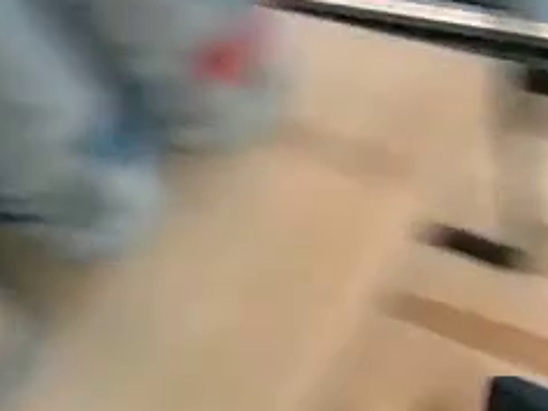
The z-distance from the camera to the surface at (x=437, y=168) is 24.1 centimeters.
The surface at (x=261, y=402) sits 21.9 centimeters from the camera.
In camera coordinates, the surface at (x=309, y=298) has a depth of 23.1 centimeters.
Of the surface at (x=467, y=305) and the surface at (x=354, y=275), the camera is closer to the surface at (x=354, y=275).
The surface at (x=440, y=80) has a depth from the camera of 25.7 centimeters.
